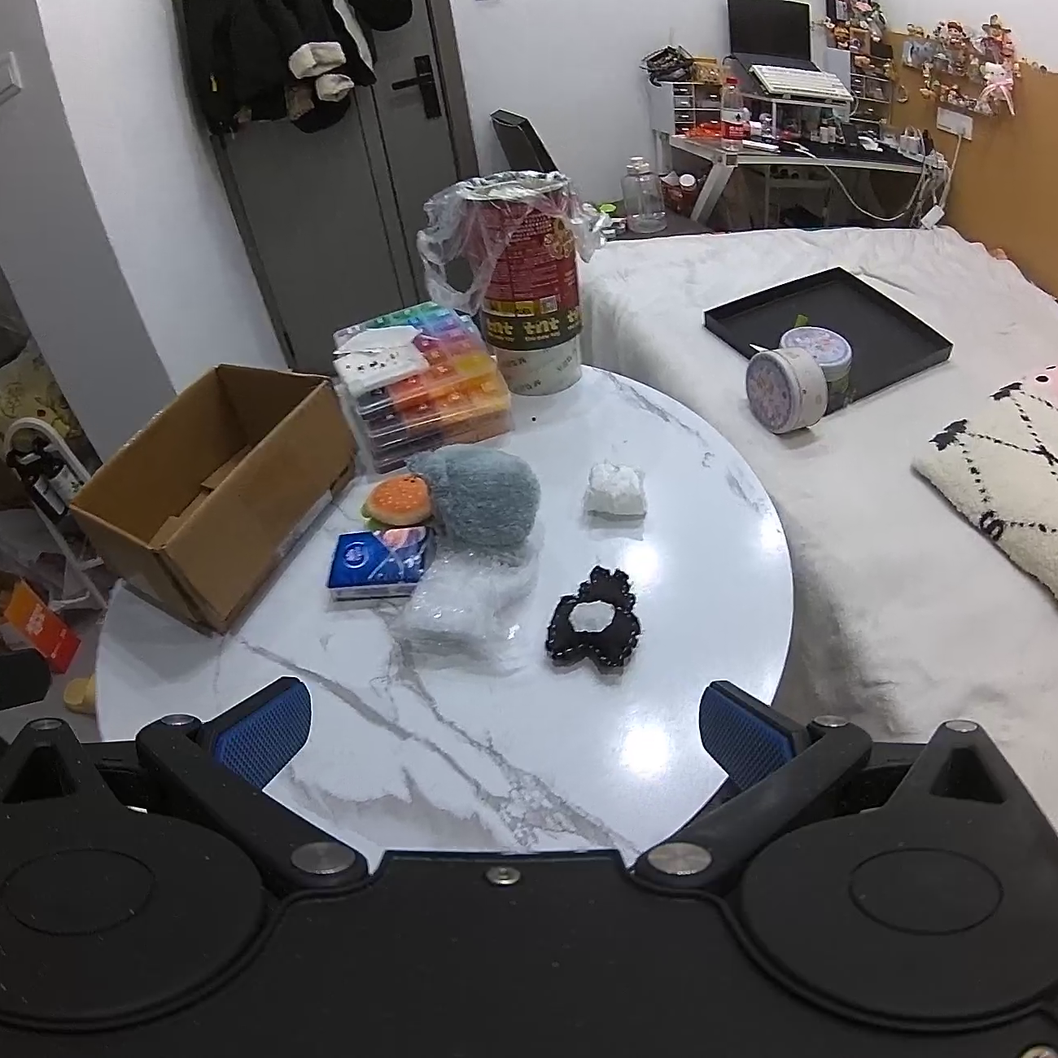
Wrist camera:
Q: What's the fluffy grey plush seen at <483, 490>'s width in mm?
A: 73 mm, roughly.
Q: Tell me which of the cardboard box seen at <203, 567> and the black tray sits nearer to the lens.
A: the cardboard box
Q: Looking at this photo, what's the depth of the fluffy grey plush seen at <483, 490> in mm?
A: I'd estimate 393 mm.
